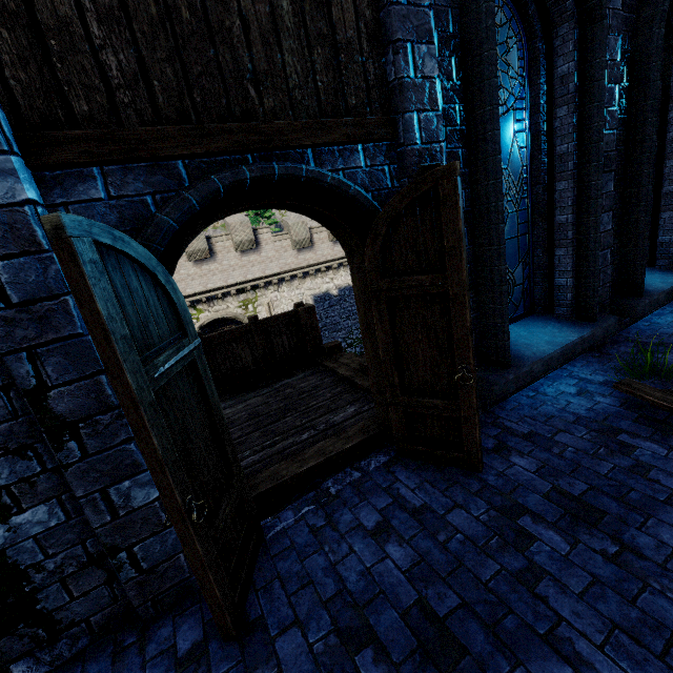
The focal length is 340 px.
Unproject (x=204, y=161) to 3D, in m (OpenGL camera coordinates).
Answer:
(-0.88, 1.17, -2.26)

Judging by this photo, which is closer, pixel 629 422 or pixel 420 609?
pixel 420 609

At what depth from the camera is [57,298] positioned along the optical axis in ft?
6.17

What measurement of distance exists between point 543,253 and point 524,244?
311 mm

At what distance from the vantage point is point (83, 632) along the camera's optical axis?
2307 mm

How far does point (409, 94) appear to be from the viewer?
8.93ft

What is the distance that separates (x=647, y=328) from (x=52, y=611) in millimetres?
7640

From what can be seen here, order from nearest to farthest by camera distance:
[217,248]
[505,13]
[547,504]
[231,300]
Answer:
[547,504], [505,13], [217,248], [231,300]

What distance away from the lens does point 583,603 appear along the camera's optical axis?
6.61 feet

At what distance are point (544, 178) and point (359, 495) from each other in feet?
14.4

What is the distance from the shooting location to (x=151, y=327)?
1.95m

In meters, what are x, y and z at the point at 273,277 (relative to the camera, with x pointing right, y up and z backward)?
(-4.43, 4.21, -23.83)

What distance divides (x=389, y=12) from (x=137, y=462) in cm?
374

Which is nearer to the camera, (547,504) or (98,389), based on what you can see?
(98,389)

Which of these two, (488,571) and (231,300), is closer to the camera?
(488,571)

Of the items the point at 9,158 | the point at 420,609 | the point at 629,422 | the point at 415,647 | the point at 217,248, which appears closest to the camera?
the point at 9,158

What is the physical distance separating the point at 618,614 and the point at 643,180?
16.6 ft

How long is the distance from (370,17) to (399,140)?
880 mm

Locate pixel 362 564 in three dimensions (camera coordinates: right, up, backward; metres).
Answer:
(0.19, -1.70, -2.52)

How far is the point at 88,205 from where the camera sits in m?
2.01

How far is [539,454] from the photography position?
3.21 m

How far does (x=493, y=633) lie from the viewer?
6.43ft

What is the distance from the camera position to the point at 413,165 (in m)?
2.86
